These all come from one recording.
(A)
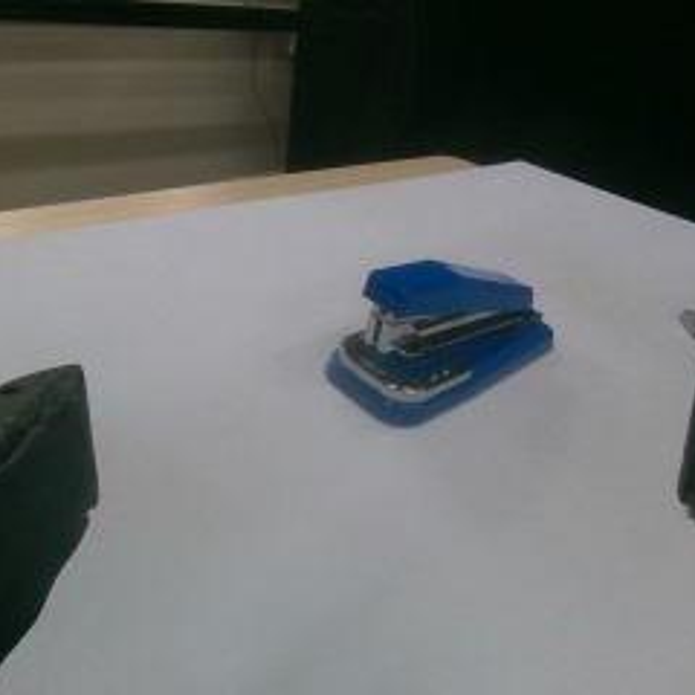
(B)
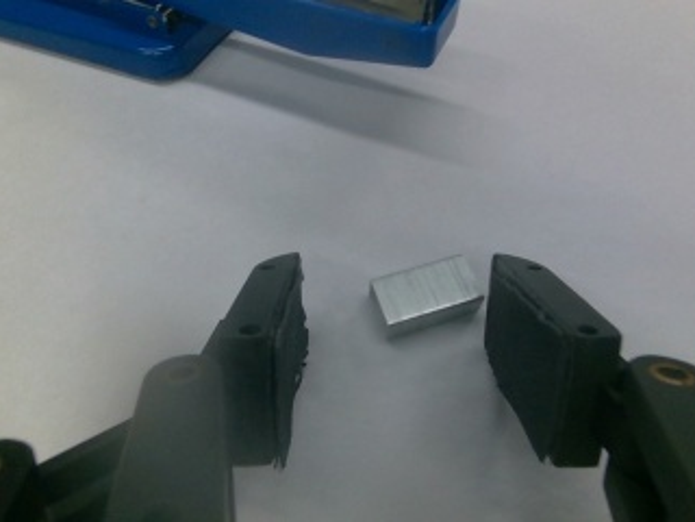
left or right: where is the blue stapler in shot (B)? Left.
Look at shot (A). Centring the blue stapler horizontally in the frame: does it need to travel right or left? Left.
